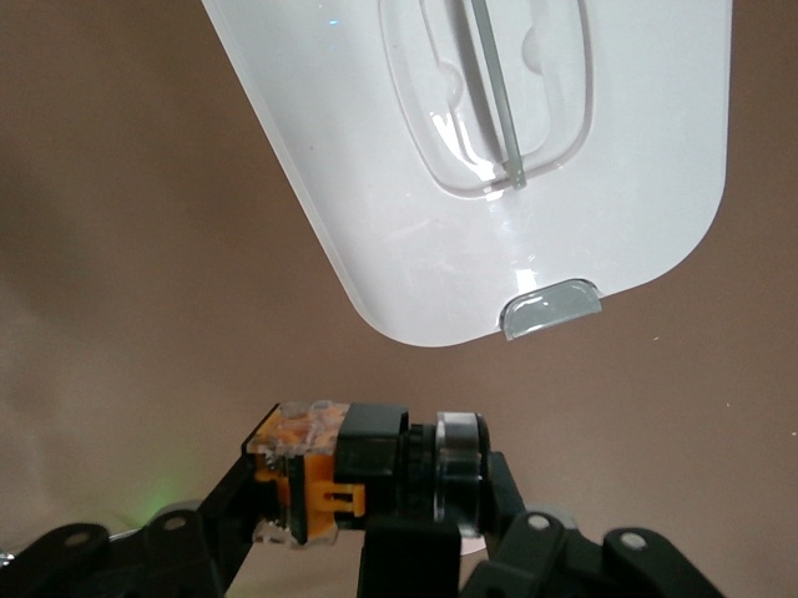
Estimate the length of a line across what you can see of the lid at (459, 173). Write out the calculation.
Real size ≈ 24.7 cm
Endpoints: (286, 173), (723, 173)
Apparent size = 723 − 286 = 437 px
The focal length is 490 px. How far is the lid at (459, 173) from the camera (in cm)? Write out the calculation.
Distance = focal length × real size / apparent size = 490 × 24.7 / 437 = 27.7 cm
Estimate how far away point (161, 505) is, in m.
0.624
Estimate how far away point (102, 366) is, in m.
0.503
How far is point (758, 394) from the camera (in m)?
0.593
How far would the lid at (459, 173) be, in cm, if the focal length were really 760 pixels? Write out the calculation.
Distance = focal length × real size / apparent size = 760 × 24.7 / 437 = 43.0 cm
